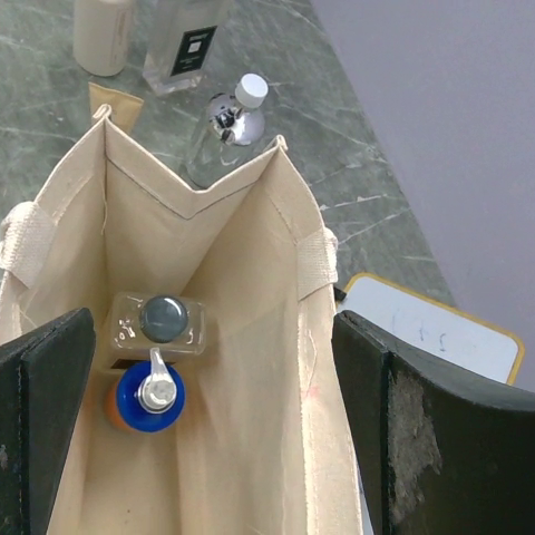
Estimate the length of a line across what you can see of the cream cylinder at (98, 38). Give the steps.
True span ≈ 6.9 cm
Opposite edges: (74, 38), (128, 38)
Apparent span = 128 − 74 = 54 px
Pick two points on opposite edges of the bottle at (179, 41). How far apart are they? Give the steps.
True span ≈ 7.2 cm
Opposite edges: (153, 31), (207, 52)
Apparent span = √((207 − 153)² + (52 − 31)²) = 58 px
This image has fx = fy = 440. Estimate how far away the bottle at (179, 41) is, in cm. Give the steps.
Depth = focal length × true span / apparent span = 440 × 7.2 / 58 = 54.6 cm
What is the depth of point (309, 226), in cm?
28.2
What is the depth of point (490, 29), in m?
0.54
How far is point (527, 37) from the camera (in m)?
0.51
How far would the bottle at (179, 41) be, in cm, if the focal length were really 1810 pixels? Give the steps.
Depth = focal length × true span / apparent span = 1810 × 7.2 / 58 = 224.7 cm
